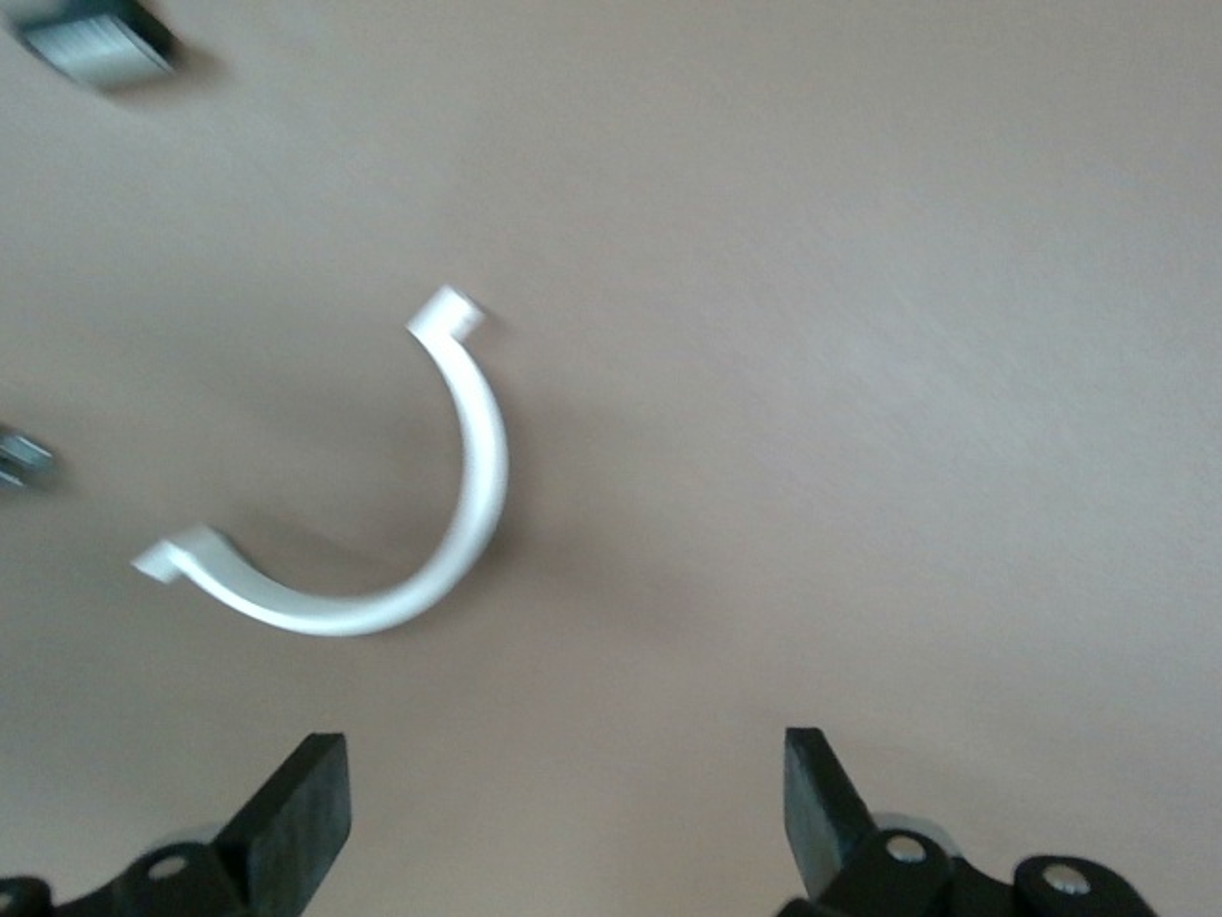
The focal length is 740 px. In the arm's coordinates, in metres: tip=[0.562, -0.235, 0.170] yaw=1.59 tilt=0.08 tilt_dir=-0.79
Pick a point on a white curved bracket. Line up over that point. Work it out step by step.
White curved bracket: at (197, 554)
Where the gripper would land: (618, 543)
Offset right in the image ~ -0.194 m
Offset up in the image ~ 0.000 m
Image right, in the arm's axes = (cos(yaw), sin(yaw)) = (cos(1.59), sin(1.59)) = (-0.019, 1.000)
Image up, in the arm's axes = (-sin(yaw), cos(yaw)) = (-1.000, -0.019)
Move = offset right * image right + offset up * image up = -0.194 * (-0.019, 1.000) + 0.000 * (-1.000, -0.019) = (0.004, -0.194) m
Target = tip + move = (0.562, -0.235) + (0.004, -0.194) = (0.566, -0.429) m
Length of the move = sqrt(0.004**2 + (-0.194)**2) = 0.194 m
Already lined up (within 0.02 m)? 0.194 >= 0.02, so no
